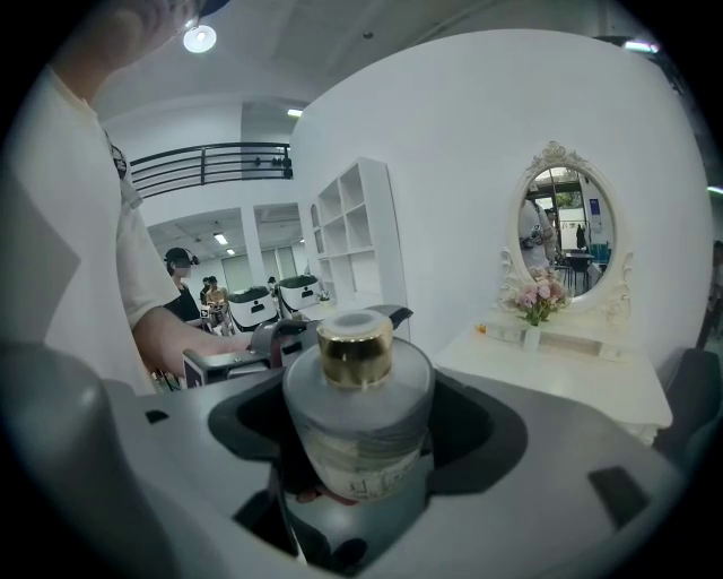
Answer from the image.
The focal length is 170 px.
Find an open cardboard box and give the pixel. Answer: not in view
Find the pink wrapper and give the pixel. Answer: no pink wrapper visible
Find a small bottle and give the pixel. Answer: [355, 391]
